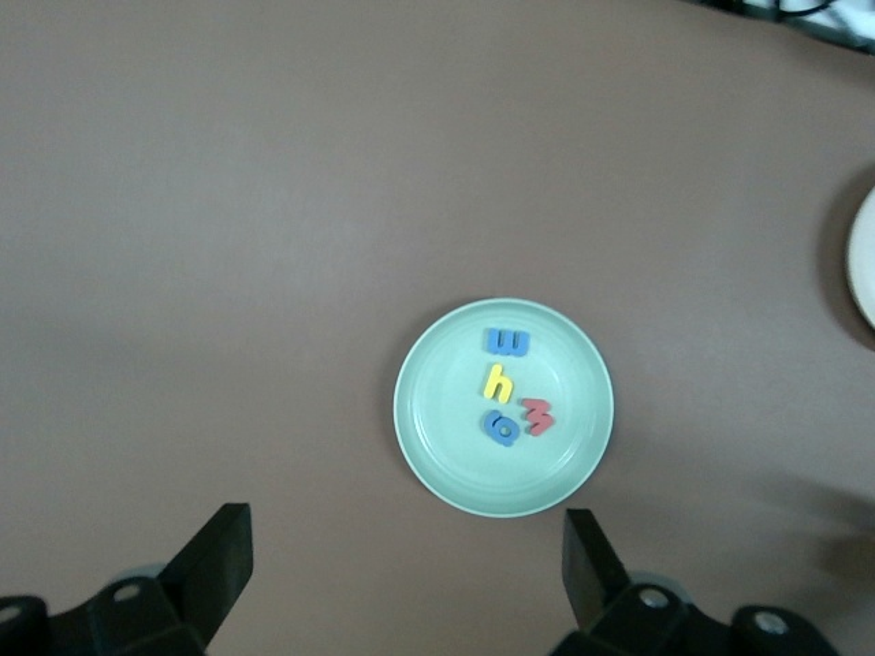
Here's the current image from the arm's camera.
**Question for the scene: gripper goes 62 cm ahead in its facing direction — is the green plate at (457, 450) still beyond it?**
nope

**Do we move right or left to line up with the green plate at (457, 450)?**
right

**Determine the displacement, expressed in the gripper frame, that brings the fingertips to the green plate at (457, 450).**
2.4 cm to the right, 7.7 cm down, 33.2 cm forward

